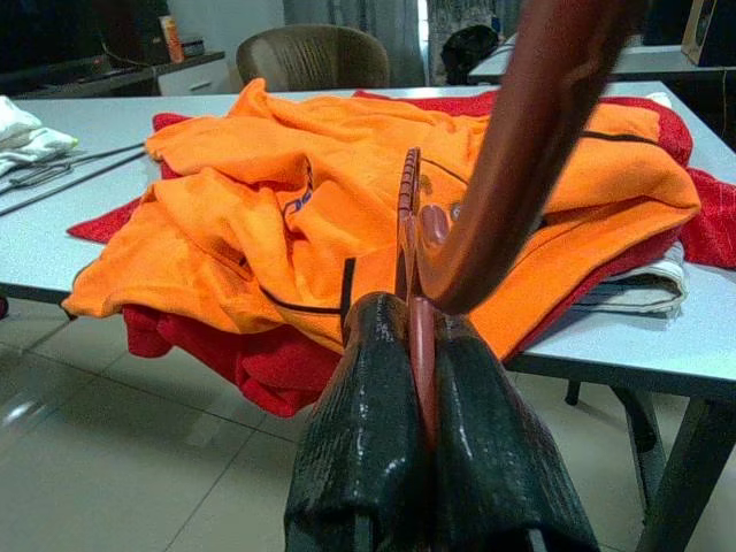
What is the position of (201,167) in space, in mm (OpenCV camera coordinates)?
(-150, -94, 413)

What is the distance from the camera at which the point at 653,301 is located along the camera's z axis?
10.67 inches

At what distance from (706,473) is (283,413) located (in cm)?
30.0

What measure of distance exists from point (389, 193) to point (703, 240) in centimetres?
22.0

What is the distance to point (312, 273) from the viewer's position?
0.27m

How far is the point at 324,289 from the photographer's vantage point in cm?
25.7

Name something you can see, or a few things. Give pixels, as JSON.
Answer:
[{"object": "hanger", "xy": [523, 138]}]

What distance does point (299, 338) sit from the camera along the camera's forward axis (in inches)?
10.51

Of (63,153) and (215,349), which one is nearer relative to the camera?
(215,349)

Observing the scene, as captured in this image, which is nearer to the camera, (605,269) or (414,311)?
(414,311)

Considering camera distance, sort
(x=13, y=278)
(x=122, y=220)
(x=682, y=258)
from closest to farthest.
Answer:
(x=682, y=258) < (x=13, y=278) < (x=122, y=220)

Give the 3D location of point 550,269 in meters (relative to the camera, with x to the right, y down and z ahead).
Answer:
(0.103, -0.002, 0.268)

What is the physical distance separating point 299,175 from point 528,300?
174mm

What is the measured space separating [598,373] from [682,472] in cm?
16.6

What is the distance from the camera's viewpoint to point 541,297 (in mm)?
260

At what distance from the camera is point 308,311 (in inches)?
9.59

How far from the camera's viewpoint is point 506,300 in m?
0.27

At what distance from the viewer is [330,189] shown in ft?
0.97
